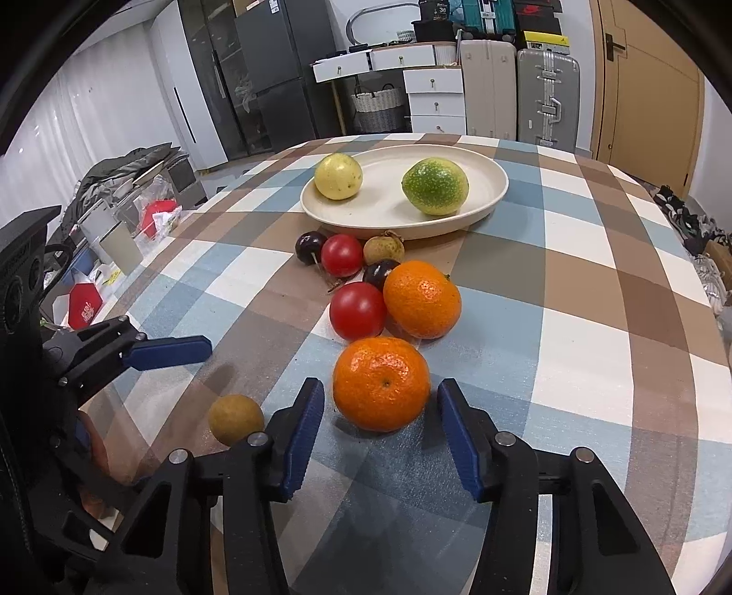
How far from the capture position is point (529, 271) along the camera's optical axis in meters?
0.173

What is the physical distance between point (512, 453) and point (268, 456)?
73 mm

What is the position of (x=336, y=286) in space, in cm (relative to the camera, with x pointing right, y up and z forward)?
(-2.9, 2.1, 19.0)

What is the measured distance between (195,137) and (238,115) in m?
0.873

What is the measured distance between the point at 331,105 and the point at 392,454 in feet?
7.345

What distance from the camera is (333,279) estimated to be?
0.645ft

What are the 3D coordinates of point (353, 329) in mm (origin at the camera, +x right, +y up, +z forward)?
(-13, -7, 142)

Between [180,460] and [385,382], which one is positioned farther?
[385,382]

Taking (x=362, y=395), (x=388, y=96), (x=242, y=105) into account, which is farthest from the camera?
(x=242, y=105)

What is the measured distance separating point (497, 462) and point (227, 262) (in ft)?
0.884

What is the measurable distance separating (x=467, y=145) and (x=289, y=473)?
449mm

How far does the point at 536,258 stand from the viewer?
7.08 inches

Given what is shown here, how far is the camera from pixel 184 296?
222mm

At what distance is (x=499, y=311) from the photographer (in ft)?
0.513

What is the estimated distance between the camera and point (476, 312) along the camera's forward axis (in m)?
0.159

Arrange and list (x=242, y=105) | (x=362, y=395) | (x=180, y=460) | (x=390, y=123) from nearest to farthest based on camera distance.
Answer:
(x=180, y=460) → (x=362, y=395) → (x=390, y=123) → (x=242, y=105)

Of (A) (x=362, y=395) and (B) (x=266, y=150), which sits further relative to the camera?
(B) (x=266, y=150)

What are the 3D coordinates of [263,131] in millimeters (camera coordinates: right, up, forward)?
(-1024, 1638, 1932)

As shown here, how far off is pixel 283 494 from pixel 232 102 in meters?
2.914

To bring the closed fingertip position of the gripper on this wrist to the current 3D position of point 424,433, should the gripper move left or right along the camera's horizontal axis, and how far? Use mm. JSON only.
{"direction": "right", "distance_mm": 19}

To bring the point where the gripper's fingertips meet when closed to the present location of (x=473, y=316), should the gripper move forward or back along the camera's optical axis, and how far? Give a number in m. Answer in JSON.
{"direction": "forward", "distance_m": 0.028}

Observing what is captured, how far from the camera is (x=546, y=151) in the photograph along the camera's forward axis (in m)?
0.325

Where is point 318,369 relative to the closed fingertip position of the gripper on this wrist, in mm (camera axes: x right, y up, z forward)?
(-35, 7, 22)

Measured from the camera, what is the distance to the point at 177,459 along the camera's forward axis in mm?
60

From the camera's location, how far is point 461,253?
7.65 inches

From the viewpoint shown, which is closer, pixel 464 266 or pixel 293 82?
pixel 464 266

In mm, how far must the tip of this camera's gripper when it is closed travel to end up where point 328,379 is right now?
33
